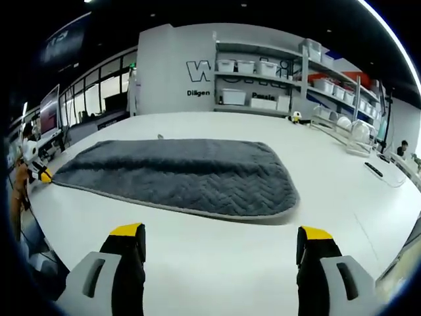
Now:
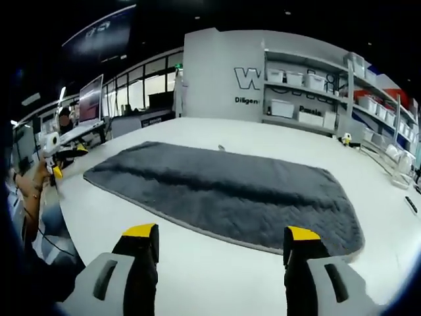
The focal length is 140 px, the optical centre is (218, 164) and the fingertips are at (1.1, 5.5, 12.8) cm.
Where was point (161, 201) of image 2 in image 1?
[105, 183]
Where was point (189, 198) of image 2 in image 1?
[124, 177]
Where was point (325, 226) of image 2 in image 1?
[247, 189]
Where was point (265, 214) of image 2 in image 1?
[183, 182]
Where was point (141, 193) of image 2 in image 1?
[91, 181]
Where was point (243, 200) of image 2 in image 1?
[166, 173]
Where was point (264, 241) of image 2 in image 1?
[180, 203]
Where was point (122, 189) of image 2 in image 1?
[78, 181]
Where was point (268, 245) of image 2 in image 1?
[183, 206]
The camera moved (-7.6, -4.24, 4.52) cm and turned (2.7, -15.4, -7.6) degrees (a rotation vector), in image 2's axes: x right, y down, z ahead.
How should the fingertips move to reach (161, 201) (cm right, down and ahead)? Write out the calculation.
Same point in image 1: (105, 183)
Lens distortion: too large to triangulate
Depth ≈ 23.5 cm
Right of the camera ≈ -10.4 cm
Down from the camera ≈ 6.7 cm
Offset = (right, down, depth) - fingertips = (-10.4, 6.7, 23.5) - (1.1, 5.5, 12.8) = (-11.5, 1.2, 10.7) cm
Between the fingers? no
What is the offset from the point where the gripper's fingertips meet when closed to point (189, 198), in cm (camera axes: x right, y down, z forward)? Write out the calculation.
Same point in image 1: (124, 177)
Lens distortion: too large to triangulate
Depth ≈ 24.6 cm
Right of the camera ≈ -5.3 cm
Down from the camera ≈ 6.2 cm
Offset = (right, down, depth) - fingertips = (-5.3, 6.2, 24.6) - (1.1, 5.5, 12.8) = (-6.4, 0.7, 11.8) cm
Between the fingers? no
